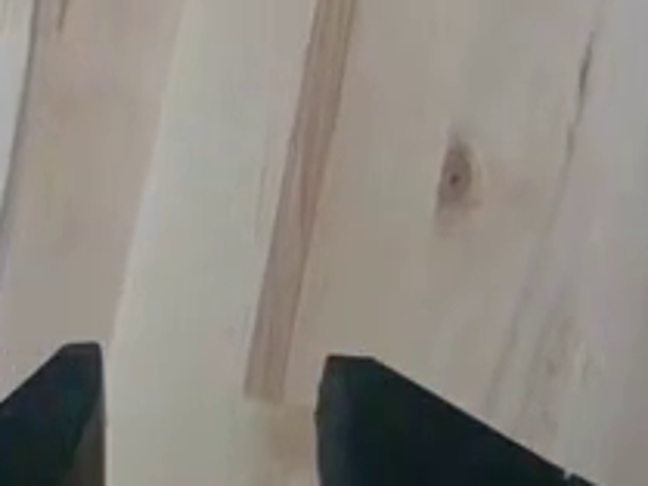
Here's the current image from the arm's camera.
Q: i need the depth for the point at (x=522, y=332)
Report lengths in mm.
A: 266 mm.
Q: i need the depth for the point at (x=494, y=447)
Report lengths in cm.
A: 8.6 cm.
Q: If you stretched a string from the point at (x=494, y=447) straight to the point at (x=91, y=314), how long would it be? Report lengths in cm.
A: 23.1 cm.
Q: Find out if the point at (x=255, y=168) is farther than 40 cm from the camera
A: Nope.
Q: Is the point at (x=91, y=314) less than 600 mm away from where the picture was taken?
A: Yep.
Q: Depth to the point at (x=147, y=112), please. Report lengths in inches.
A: 12.2 in.
